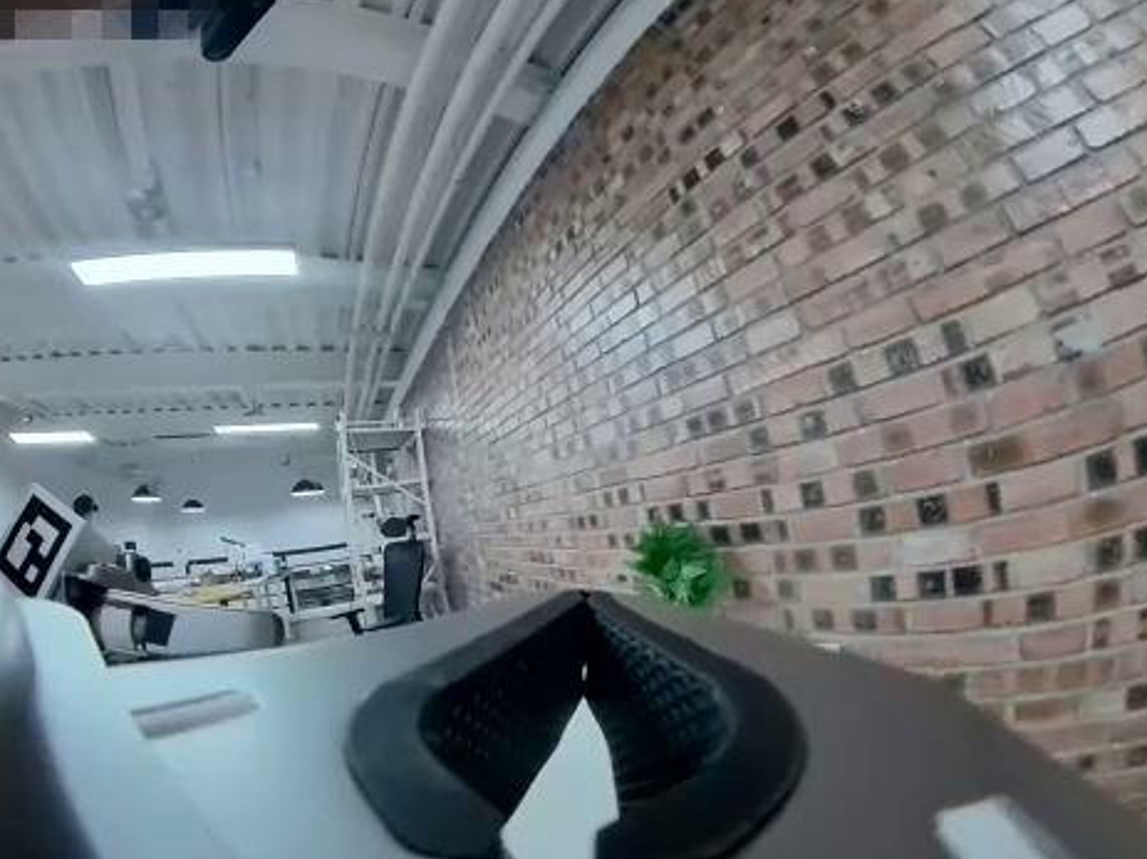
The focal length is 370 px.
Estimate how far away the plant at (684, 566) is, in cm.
74.4
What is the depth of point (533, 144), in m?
1.332
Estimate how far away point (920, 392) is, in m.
0.457
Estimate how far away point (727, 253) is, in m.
0.719
